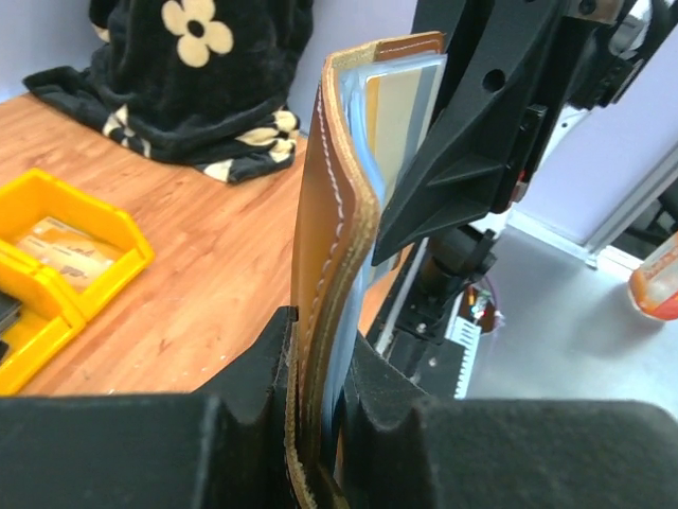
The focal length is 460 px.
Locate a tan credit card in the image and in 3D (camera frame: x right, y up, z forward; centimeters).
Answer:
(396,101), at (1.8, 4.8, 14.5)

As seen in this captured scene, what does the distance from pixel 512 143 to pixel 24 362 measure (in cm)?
47.7

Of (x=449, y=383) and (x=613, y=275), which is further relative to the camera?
(x=613, y=275)

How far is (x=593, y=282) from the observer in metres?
0.830

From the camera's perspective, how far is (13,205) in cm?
53.5

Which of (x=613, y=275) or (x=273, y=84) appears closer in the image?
(x=273, y=84)

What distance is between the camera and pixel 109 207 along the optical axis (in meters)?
0.543

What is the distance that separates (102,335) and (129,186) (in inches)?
10.36

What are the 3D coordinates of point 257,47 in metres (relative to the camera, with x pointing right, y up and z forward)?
(-0.126, 0.320, 0.702)

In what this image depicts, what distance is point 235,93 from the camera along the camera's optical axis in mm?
725

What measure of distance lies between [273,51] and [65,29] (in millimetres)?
402

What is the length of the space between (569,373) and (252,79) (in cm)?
65.5

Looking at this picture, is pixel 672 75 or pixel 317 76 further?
pixel 317 76

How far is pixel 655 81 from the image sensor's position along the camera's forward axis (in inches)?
27.39

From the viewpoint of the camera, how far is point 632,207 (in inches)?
31.72

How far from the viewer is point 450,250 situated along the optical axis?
604mm

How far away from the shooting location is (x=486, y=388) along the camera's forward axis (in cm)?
61.3

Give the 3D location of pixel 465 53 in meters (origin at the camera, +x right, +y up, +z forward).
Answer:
(0.052, 0.082, 0.190)
